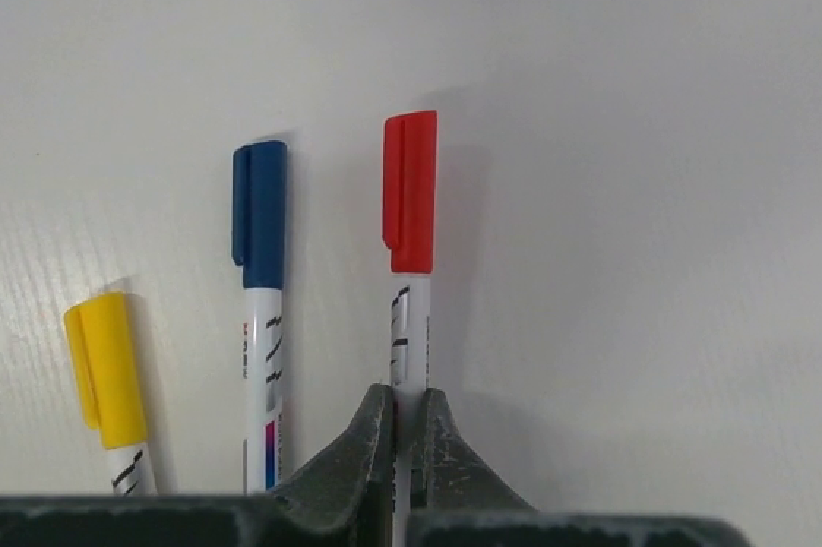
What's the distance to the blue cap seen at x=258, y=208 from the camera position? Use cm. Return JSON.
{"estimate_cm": 15.5}

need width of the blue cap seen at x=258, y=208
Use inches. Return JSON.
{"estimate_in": 0.5}

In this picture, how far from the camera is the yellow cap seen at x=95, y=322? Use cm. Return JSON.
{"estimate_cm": 15.0}

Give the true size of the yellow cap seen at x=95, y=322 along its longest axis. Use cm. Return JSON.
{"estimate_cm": 3.9}

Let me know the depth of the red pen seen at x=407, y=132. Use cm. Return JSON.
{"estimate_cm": 14.2}

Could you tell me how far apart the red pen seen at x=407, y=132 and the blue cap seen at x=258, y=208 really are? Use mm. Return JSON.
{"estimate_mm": 46}

